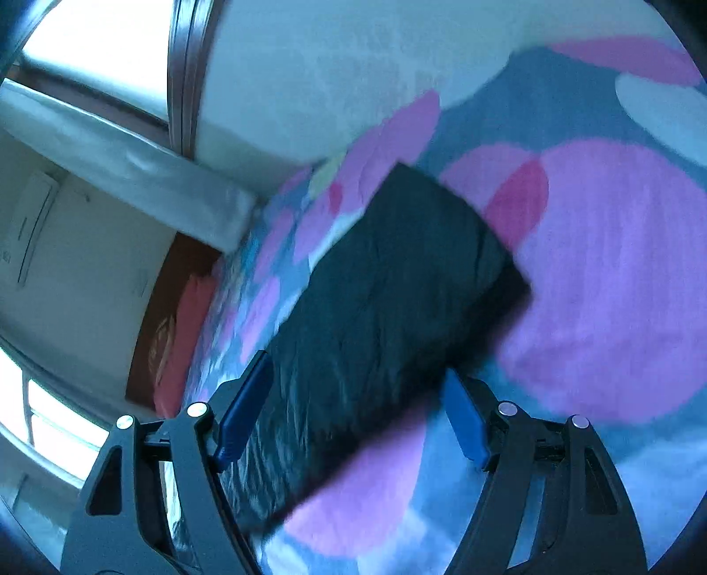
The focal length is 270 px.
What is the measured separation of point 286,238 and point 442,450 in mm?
323

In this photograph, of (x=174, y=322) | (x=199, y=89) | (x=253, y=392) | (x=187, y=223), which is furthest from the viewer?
(x=174, y=322)

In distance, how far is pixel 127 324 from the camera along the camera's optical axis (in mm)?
1380

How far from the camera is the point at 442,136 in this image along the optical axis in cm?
17.2

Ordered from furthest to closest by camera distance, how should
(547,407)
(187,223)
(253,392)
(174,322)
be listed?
(174,322) → (187,223) → (253,392) → (547,407)

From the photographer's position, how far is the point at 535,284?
0.277 ft

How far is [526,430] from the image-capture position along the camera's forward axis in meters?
0.05

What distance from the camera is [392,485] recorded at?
0.09 meters

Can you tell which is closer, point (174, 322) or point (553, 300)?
point (553, 300)

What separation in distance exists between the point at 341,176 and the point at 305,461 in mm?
274

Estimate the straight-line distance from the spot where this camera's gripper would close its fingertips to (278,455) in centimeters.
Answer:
8.9

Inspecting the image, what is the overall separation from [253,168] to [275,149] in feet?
0.33

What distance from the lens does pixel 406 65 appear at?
21.1cm

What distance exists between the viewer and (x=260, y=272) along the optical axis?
1.384 feet

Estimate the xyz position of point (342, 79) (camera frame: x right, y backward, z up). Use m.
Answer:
(-0.014, -0.253, 0.246)

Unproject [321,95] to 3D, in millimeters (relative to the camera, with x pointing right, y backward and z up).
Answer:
(-43, -287, 248)

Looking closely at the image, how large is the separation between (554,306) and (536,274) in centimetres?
1.6

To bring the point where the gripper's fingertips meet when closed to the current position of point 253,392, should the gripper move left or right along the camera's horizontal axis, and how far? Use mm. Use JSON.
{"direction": "left", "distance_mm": 35}

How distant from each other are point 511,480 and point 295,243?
30.4cm

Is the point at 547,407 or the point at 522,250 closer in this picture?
the point at 547,407

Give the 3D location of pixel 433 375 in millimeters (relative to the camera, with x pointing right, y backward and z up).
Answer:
(31, -101, -35)

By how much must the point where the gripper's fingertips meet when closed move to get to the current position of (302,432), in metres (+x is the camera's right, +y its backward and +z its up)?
(-0.030, -0.005, -0.044)

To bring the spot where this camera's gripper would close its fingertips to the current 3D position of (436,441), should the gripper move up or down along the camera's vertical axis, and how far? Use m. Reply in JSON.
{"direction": "down", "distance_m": 0.022}

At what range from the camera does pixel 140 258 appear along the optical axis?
1432mm

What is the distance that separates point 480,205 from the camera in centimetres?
12.1

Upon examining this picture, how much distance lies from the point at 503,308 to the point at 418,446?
0.06 m
